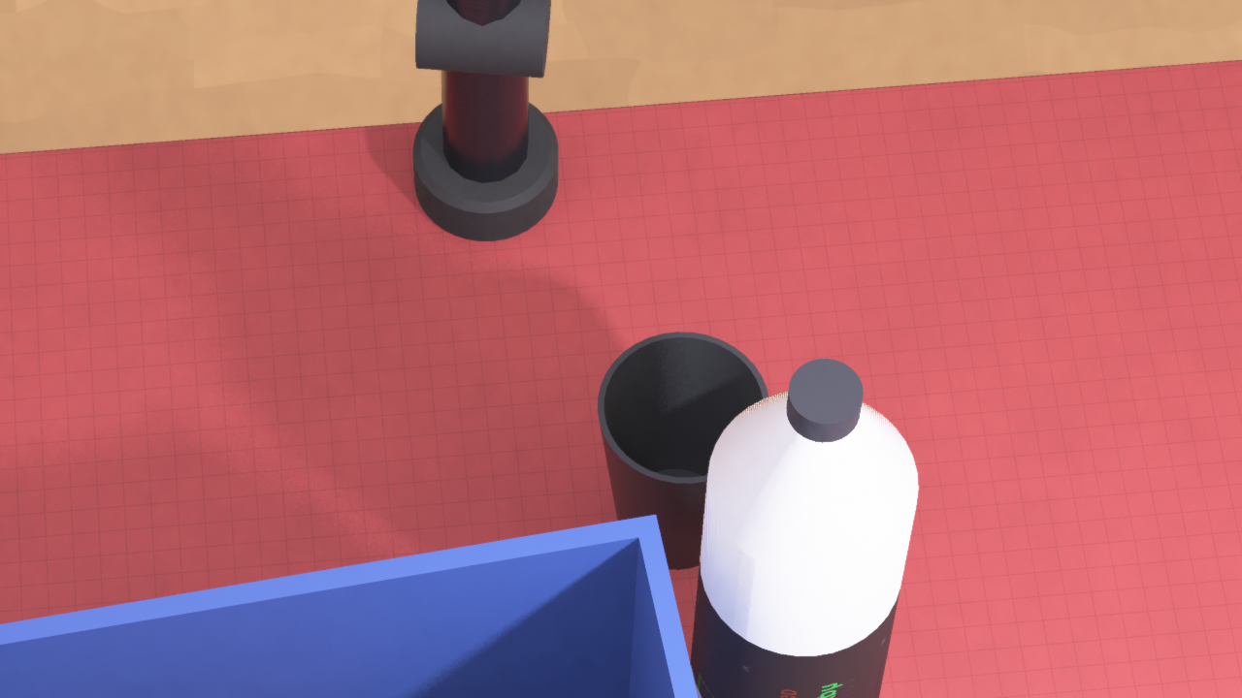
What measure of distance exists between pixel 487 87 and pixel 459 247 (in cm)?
12.2

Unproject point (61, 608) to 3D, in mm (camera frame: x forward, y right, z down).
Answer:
(1874, -264, 123)

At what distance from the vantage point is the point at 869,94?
6.653 feet

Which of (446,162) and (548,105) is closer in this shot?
(446,162)

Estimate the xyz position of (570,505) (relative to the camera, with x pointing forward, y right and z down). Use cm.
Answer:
(190.8, -2.5, 7.5)

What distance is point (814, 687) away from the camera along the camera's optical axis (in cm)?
173.0

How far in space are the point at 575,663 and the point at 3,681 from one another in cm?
25.7

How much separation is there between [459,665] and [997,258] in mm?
406

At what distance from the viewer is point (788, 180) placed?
6.566 ft

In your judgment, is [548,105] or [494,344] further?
[548,105]

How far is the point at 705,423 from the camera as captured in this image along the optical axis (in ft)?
6.159

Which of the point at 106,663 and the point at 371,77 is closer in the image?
the point at 106,663

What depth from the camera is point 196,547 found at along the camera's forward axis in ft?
6.207

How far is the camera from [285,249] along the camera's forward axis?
6.477 feet

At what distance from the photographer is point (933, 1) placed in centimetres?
300.6

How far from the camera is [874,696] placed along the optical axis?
5.878ft

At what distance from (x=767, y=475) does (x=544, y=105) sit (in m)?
1.360

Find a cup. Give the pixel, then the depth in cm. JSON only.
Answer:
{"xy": [671, 429], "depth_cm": 188.7}
